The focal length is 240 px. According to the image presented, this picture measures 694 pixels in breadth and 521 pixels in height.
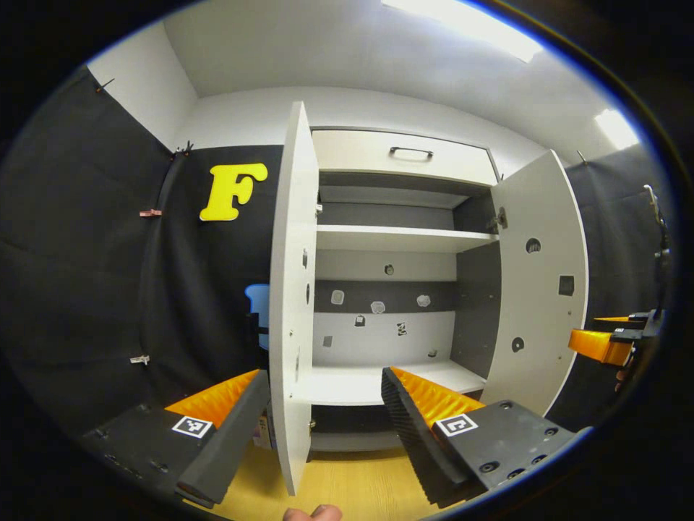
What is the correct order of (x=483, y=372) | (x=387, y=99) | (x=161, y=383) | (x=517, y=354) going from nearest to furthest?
1. (x=517, y=354)
2. (x=483, y=372)
3. (x=161, y=383)
4. (x=387, y=99)

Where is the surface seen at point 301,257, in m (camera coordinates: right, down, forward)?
(-0.062, -0.004, 0.321)

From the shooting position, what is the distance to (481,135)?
1.272m

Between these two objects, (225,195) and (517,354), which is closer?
(517,354)

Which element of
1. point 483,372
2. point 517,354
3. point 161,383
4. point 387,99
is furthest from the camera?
point 387,99

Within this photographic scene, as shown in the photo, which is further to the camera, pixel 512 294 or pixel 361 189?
pixel 361 189

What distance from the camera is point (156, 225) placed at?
764 mm

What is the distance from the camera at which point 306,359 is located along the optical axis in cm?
39.7

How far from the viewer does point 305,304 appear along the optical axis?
14.29 inches

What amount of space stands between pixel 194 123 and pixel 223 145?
1.504 ft

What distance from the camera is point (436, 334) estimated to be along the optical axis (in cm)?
77.7

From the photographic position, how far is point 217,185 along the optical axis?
0.900 m

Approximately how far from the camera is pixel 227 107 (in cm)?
109.7

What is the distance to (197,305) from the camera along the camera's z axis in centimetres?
75.9

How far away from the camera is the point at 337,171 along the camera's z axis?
531 millimetres

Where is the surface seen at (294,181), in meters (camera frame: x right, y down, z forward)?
(-0.062, -0.108, 0.264)

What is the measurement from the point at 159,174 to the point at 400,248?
3.737 ft

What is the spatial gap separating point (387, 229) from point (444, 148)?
324 mm

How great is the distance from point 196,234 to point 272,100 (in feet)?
3.757

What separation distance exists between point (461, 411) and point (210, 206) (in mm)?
1091

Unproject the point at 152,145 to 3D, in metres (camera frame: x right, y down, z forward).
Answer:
(-0.895, -0.628, 0.669)

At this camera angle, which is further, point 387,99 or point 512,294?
point 387,99

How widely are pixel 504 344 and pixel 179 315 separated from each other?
3.603ft
